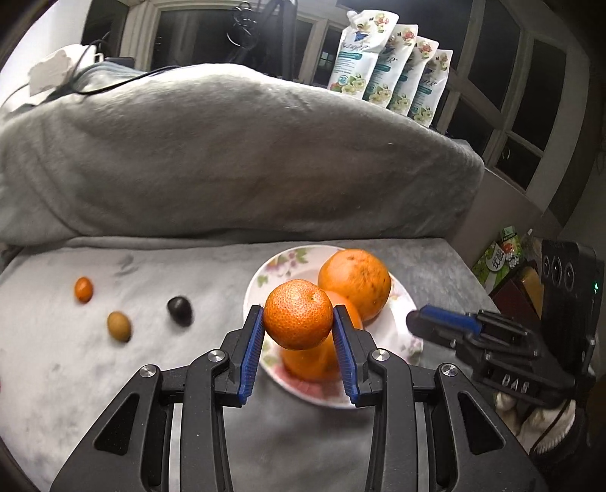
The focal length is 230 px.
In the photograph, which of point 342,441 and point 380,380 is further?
point 342,441

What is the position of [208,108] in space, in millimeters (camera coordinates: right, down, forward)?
(-81, -129, 169)

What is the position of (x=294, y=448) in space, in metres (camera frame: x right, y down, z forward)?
(-0.003, 0.152, 0.132)

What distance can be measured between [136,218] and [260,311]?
0.695 ft

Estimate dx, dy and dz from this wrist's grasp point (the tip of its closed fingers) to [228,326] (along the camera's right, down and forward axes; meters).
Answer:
(-0.065, 0.035, 0.072)

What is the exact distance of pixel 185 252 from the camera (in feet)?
0.835

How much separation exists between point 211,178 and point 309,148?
0.106 metres

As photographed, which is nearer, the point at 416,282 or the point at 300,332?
the point at 300,332

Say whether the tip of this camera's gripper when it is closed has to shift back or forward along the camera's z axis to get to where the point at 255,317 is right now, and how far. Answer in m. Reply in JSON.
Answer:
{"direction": "back", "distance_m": 0.023}

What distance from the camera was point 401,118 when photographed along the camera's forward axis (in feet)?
0.798

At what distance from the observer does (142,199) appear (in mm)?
204

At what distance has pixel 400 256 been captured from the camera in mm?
343

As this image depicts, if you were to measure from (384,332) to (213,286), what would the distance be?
0.615ft

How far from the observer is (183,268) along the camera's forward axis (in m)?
0.236

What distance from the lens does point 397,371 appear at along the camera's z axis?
68mm

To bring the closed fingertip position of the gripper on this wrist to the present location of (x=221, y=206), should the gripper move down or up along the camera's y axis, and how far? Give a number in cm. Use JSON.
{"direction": "up", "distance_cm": 8.3}

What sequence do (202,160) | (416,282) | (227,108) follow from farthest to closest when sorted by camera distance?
(416,282), (202,160), (227,108)

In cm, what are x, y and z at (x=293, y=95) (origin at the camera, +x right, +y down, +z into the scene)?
(-0.5, -15.3, 19.1)

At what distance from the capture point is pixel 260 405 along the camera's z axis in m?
0.155

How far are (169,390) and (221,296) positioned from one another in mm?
165

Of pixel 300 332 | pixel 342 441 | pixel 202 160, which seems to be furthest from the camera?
pixel 202 160

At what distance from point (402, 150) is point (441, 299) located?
0.218 m

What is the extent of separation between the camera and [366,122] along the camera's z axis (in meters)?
0.227

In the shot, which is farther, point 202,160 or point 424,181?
point 424,181

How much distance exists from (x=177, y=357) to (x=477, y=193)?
54.1cm

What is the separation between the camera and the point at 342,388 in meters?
0.162

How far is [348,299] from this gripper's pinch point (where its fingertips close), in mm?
84
